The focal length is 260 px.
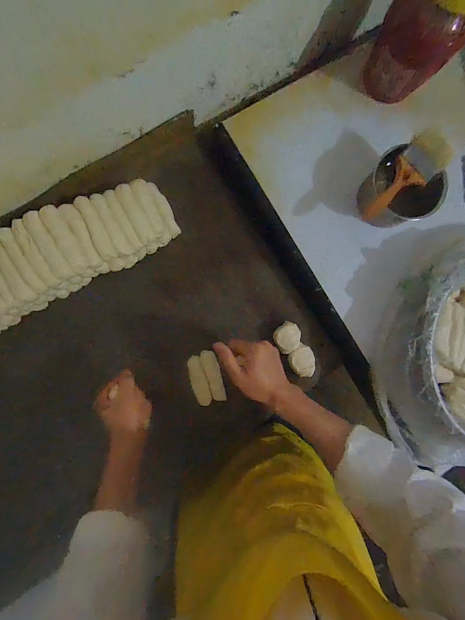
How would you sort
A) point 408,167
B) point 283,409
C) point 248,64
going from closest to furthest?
1. point 283,409
2. point 408,167
3. point 248,64

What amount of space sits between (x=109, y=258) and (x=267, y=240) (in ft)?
1.008

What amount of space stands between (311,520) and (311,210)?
587 millimetres

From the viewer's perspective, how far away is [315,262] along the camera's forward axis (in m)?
0.527

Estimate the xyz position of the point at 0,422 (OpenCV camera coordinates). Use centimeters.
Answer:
(-50.3, 24.3, 57.2)

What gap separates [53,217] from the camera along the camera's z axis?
18.32 inches

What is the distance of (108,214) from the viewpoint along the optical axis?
1.616 feet

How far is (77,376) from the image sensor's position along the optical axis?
0.628m

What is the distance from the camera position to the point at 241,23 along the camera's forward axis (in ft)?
1.458

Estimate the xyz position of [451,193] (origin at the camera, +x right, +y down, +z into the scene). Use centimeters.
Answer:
(45.6, -24.2, 55.1)

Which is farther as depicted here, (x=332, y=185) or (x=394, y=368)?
(x=332, y=185)

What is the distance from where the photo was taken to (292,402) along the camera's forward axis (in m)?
0.409

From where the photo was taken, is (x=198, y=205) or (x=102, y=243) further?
(x=198, y=205)

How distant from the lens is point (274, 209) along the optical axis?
52.2 centimetres

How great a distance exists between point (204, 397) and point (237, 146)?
1.642 feet

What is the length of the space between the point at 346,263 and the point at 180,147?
1.313ft

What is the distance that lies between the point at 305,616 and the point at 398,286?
461 millimetres

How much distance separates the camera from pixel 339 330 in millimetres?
519

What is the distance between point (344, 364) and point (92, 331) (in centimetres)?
57.3

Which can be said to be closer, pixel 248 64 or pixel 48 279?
pixel 48 279

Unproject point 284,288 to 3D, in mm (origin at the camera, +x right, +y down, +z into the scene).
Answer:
(108, -46, 549)

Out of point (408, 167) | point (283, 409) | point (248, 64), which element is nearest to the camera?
point (283, 409)

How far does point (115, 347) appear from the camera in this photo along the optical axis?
64.0 centimetres
